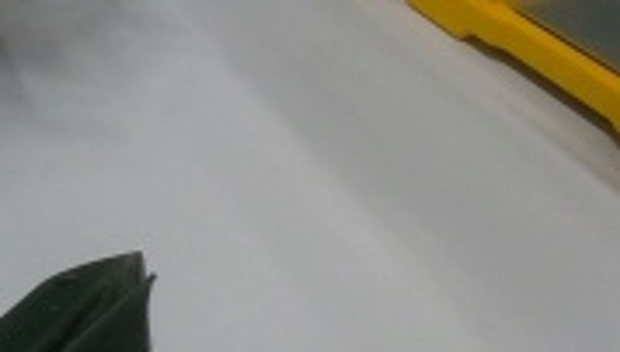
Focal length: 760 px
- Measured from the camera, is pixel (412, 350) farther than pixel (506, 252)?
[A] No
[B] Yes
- A
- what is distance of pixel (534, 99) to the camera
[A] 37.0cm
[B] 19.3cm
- A
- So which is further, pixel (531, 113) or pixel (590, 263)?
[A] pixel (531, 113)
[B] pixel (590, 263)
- A
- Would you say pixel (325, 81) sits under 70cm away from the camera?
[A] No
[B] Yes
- B
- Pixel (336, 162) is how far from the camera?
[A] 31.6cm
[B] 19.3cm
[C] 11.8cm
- A
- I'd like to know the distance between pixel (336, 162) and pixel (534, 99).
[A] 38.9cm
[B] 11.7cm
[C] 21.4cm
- B
